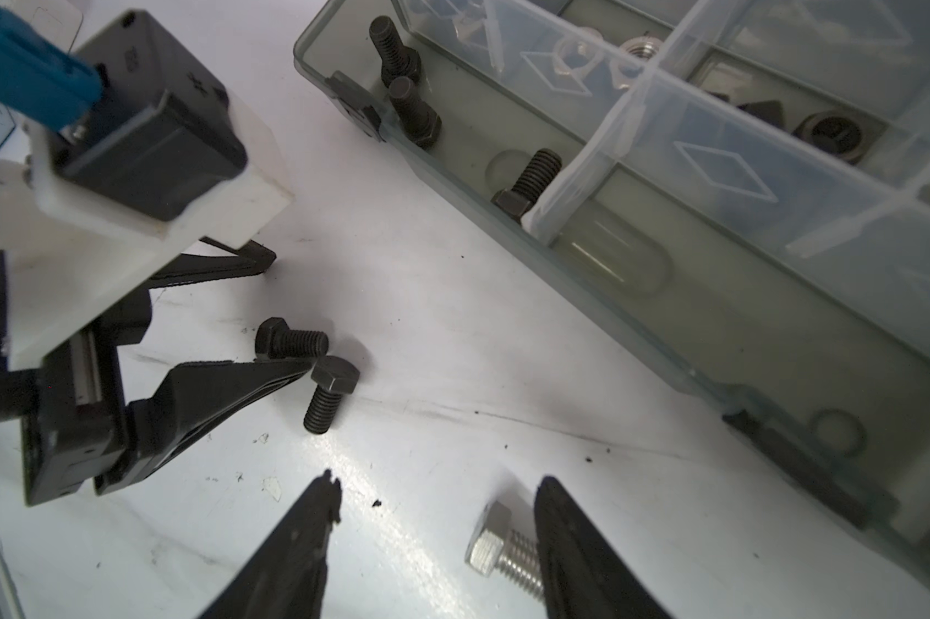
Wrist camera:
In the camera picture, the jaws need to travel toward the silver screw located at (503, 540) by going down.
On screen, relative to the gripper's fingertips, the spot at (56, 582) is lower.
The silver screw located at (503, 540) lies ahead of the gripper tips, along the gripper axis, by 2.2 centimeters.
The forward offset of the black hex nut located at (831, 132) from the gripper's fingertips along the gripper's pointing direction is 8.7 centimeters.
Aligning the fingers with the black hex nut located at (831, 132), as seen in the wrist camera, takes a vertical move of 7.3 centimeters up.
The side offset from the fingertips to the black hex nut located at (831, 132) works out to 15.4 centimeters to the right.
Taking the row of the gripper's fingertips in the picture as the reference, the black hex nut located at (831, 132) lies above it.
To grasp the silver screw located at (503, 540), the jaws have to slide right.
